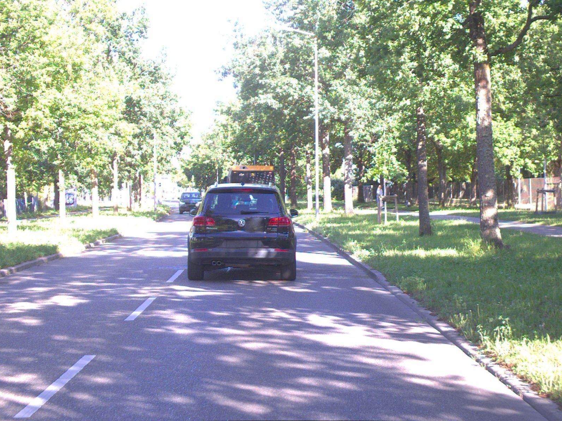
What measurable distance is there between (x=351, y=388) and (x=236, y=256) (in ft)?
32.4

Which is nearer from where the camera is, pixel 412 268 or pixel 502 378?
pixel 502 378

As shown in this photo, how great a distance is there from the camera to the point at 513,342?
11.0m

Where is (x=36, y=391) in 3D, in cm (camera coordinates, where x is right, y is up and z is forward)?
(-187, -138, 924)

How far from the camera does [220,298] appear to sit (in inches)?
670

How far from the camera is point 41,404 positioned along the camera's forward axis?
8.56 meters

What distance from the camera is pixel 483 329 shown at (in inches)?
484

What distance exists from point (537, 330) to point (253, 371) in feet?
10.1

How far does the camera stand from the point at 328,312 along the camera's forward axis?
596 inches

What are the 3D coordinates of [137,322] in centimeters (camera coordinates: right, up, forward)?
(-166, -128, 1395)

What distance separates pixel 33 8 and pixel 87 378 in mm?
29603

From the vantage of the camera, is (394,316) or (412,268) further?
(412,268)

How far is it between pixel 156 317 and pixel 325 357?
3748mm

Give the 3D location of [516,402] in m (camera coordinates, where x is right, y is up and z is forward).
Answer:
(1.69, -1.37, 8.61)

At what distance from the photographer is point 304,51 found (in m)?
57.0

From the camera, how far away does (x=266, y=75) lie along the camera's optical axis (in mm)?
54688

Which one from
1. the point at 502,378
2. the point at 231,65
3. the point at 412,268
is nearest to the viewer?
the point at 502,378

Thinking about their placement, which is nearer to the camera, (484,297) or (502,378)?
(502,378)

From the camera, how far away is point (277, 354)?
440 inches

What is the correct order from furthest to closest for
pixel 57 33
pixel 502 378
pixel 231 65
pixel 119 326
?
pixel 231 65
pixel 57 33
pixel 119 326
pixel 502 378

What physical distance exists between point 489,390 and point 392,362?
1560 millimetres

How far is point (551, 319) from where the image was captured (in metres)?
12.8

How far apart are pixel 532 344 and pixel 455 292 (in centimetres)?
482
